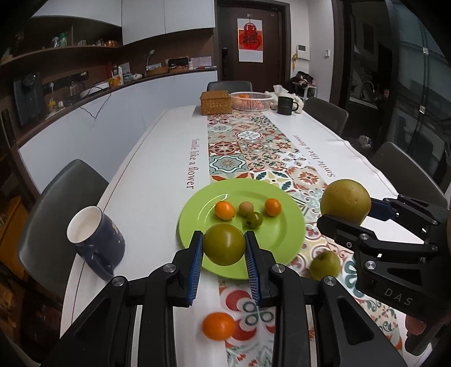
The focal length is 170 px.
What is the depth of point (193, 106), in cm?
102.4
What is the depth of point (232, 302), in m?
0.205
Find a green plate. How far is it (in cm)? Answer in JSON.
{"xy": [281, 235], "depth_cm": 27.9}
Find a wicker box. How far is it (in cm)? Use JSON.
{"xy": [215, 102], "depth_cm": 79.4}
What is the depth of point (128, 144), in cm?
137.8
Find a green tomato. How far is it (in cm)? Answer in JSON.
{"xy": [224, 244], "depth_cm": 10.6}
